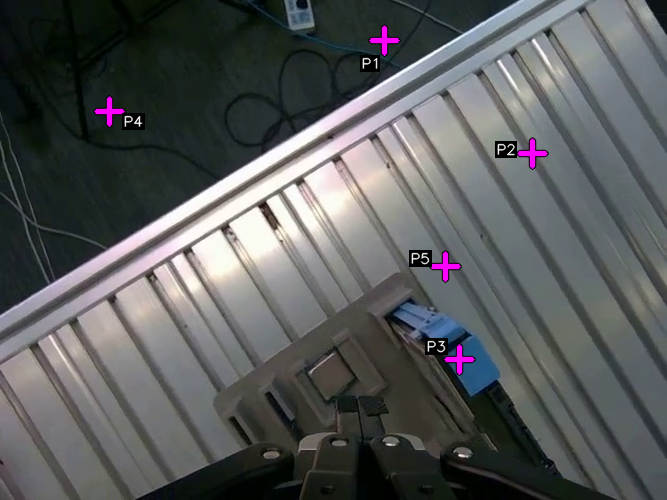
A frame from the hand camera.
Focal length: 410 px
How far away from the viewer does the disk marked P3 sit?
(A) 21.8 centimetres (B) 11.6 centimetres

(A) 21.8 centimetres

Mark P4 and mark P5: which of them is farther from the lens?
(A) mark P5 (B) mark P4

(B) mark P4

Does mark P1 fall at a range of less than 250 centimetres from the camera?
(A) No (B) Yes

(B) Yes

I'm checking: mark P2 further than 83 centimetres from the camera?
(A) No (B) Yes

(A) No

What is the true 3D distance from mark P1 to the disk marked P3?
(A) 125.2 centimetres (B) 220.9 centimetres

(A) 125.2 centimetres

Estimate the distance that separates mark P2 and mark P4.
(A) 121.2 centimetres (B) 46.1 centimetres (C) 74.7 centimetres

(A) 121.2 centimetres

